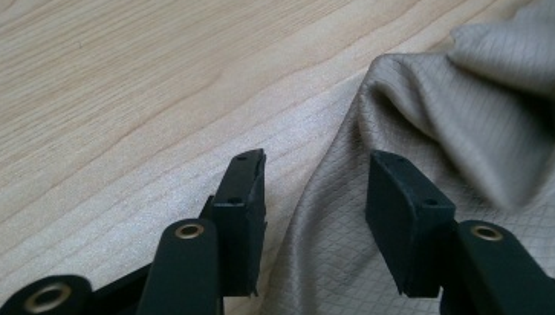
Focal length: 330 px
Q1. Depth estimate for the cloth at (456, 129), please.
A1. Depth: 100 millimetres.

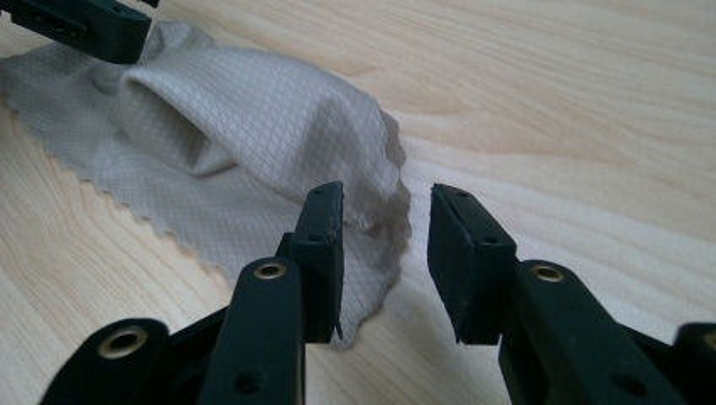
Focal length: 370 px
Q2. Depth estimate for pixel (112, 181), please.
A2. Depth: 165 millimetres.

